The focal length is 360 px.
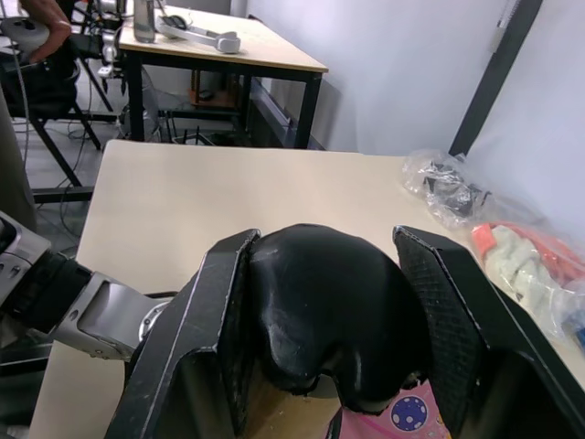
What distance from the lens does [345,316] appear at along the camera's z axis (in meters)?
0.07

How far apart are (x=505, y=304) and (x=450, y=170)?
779mm

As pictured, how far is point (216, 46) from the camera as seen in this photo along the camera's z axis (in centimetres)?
146.0

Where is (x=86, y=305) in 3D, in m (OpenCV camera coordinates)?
(-0.167, 0.070, 0.291)

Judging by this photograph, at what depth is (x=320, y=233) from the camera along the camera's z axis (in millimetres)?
86

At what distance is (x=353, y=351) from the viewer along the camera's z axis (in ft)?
0.21

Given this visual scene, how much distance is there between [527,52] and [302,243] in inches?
40.00

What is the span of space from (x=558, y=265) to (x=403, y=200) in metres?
0.30

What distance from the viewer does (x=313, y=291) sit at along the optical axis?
7.1cm

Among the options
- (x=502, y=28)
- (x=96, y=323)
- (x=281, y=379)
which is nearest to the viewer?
(x=281, y=379)

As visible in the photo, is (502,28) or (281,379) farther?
(502,28)

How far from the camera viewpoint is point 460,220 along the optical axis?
68.7 cm

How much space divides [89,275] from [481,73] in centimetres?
103.2

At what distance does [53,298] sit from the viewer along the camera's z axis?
280mm

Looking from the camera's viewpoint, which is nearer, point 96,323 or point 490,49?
point 96,323

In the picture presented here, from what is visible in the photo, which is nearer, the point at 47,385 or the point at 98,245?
the point at 47,385

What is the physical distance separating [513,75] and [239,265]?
103.1 cm

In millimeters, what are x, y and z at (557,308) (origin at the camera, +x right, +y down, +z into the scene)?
(371, 125, 489)

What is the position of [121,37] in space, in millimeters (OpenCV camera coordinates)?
(-632, -675, 1319)

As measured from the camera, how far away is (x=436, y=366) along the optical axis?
6.9 centimetres

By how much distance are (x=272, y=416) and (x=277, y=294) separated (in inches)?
1.54

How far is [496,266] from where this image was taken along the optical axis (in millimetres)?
561

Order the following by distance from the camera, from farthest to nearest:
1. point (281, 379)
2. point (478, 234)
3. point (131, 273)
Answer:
point (478, 234), point (131, 273), point (281, 379)
